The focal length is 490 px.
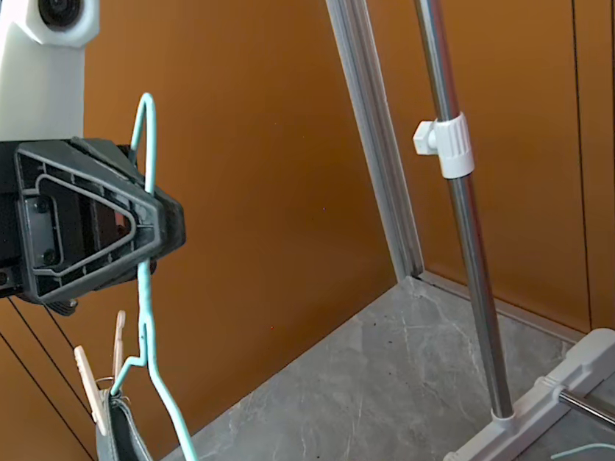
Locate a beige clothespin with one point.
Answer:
(97,381)

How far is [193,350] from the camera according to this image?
0.823m

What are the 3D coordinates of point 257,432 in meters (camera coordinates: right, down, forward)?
(-0.083, 0.309, 0.780)

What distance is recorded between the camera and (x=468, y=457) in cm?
60.4

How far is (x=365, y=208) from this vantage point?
96.7cm

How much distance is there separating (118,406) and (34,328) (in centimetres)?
50.3

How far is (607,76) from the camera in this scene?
605 mm

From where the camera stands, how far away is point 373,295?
1034 millimetres

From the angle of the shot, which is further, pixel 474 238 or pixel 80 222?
pixel 474 238

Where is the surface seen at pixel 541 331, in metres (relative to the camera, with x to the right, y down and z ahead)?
(0.340, 0.146, 0.803)

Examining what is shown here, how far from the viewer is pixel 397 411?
745 millimetres

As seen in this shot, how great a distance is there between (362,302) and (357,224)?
15.8 centimetres

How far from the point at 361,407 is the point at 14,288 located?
0.643 m

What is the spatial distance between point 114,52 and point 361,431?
0.612 metres

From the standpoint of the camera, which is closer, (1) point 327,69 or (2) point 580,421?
(2) point 580,421

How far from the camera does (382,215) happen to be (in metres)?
0.992

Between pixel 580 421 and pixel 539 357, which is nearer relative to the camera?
pixel 580 421

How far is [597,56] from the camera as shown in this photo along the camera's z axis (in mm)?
604
